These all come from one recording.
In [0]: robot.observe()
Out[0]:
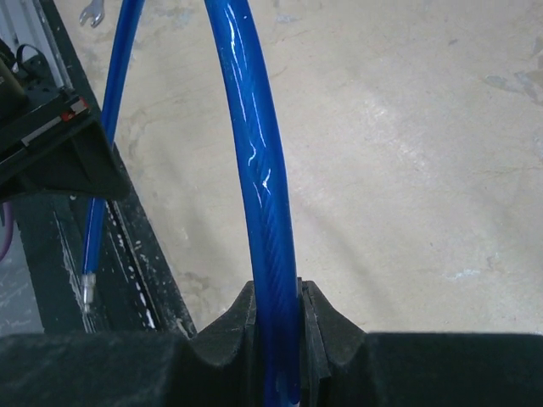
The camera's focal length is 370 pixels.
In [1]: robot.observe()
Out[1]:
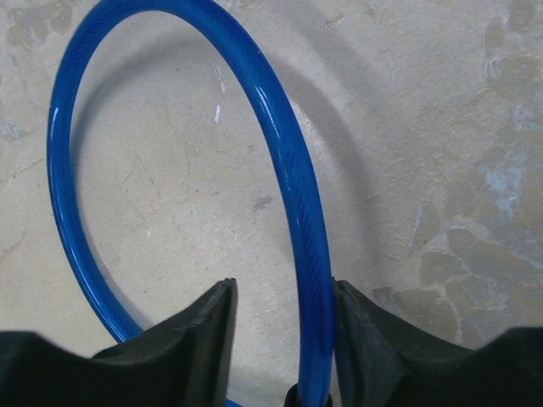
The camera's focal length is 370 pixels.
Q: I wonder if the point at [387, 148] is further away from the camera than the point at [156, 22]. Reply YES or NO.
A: NO
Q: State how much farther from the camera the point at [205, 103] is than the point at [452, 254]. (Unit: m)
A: Approximately 0.044 metres
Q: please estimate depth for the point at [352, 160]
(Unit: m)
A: Approximately 0.170 metres
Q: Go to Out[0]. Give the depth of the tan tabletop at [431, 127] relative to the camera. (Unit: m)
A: Approximately 0.349 metres
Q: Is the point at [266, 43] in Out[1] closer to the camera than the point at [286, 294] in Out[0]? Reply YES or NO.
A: NO
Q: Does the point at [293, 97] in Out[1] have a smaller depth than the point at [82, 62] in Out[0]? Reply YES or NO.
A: YES
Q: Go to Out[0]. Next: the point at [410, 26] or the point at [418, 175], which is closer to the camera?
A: The point at [418, 175]
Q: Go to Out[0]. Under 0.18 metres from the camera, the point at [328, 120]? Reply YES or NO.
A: NO
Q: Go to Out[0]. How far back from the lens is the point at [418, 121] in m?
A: Approximately 0.355 metres
